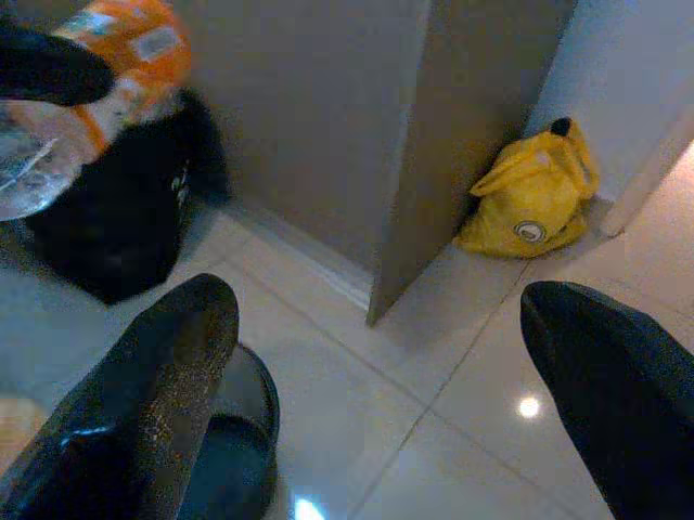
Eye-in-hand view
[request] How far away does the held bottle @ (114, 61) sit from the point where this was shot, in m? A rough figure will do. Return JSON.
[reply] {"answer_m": 0.24}
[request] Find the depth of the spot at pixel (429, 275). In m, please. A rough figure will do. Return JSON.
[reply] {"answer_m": 0.99}
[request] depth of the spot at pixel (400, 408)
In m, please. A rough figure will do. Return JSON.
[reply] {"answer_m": 0.81}
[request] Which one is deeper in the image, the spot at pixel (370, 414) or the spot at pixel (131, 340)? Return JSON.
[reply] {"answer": "spot at pixel (370, 414)"}
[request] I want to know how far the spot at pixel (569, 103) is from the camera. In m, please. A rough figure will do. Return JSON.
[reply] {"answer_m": 0.97}
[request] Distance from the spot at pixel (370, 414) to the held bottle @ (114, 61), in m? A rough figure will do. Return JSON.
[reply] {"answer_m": 0.71}
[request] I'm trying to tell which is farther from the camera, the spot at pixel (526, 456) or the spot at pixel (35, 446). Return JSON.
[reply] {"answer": "spot at pixel (526, 456)"}
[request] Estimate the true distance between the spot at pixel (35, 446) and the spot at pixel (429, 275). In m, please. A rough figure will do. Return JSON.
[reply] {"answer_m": 0.96}
